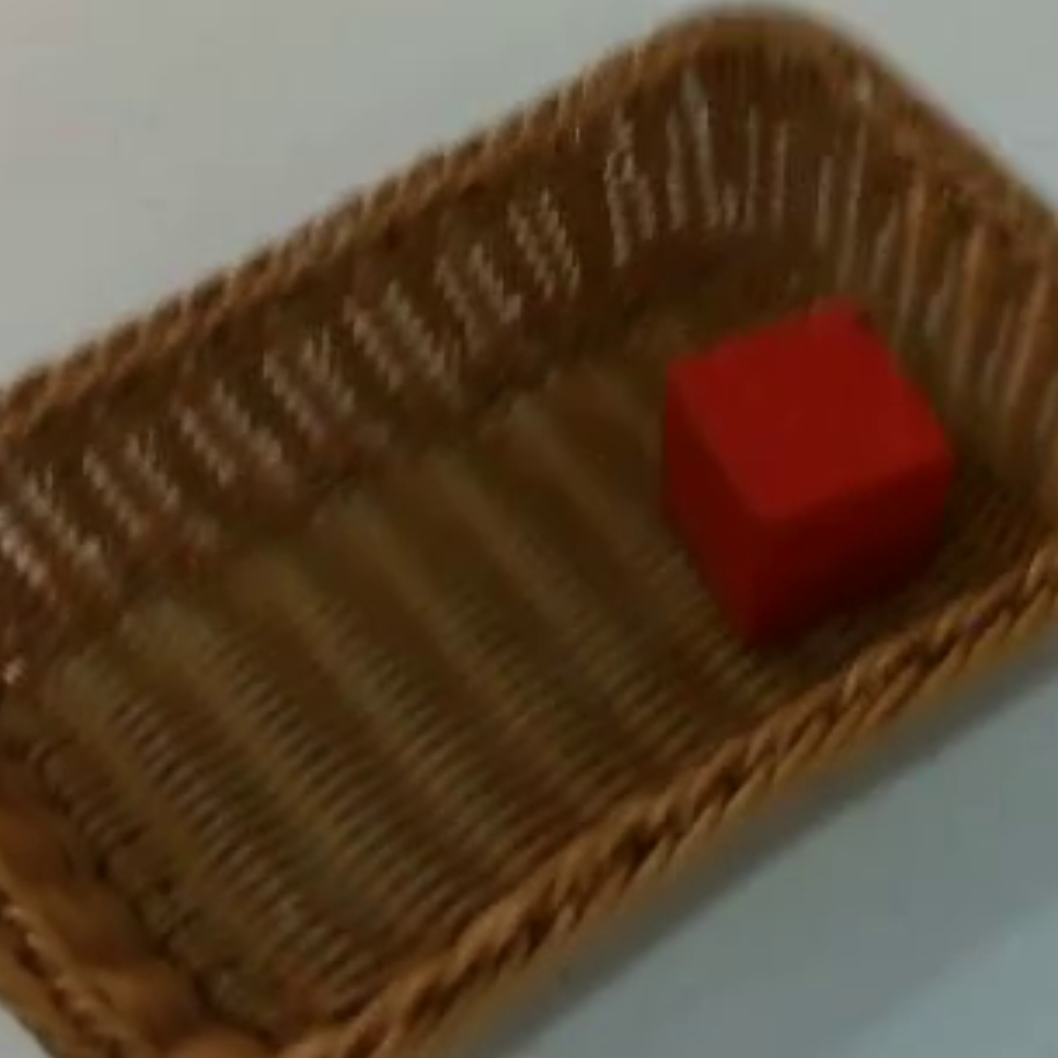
Query: Should a rope on the brown wicker basket seen at 251,279 be pulled rightwards to centre it in the frame?
[a] no
[b] yes
Result: b
Query: Suppose the red cube seen at 806,463 gets flicked horizontally so it leaves the picture as soon as possible. Does it go left or right?
[a] right
[b] left
Result: a
Query: Which thirds line could the red cube seen at 806,463 reach without crossing the centre of the frame: left or right?
[a] right
[b] left
Result: a
Query: Of the two sideways gaps around the brown wicker basket seen at 251,279, is the gap to the left border the smaller one?
[a] yes
[b] no
Result: a
